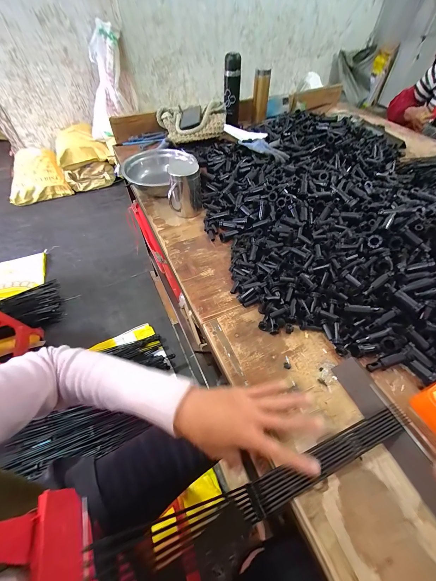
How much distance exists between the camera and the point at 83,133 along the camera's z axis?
2037 mm

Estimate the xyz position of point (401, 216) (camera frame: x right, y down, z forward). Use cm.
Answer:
(37.7, -15.1, 49.1)

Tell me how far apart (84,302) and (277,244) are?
1.223m

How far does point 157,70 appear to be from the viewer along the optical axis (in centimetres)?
188.2

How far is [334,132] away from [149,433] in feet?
3.271

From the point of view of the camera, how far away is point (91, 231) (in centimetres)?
165.2

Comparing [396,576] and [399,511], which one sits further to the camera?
[399,511]

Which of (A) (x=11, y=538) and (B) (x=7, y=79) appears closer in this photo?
(A) (x=11, y=538)

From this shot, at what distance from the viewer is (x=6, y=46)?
1.679m

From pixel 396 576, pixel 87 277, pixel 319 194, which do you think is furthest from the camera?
pixel 87 277

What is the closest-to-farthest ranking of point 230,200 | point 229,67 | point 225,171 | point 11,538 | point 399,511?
point 11,538 < point 399,511 < point 230,200 < point 225,171 < point 229,67

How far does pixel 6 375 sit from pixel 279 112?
4.215 ft

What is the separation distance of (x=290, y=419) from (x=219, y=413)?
0.322ft

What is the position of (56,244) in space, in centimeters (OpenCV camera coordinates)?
(-110.8, -31.9, 163.9)

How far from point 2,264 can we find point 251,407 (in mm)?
1815

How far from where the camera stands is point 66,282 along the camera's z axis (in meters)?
1.454

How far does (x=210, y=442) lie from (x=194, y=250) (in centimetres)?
40.2

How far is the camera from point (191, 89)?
214.1 cm

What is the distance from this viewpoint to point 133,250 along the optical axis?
1.593 meters

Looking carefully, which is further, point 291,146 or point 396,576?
point 291,146

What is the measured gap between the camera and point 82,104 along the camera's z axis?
206.6 cm

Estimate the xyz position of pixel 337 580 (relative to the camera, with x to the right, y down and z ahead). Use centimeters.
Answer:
(12.8, 31.2, 25.7)

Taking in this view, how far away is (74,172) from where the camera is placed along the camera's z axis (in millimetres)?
1887
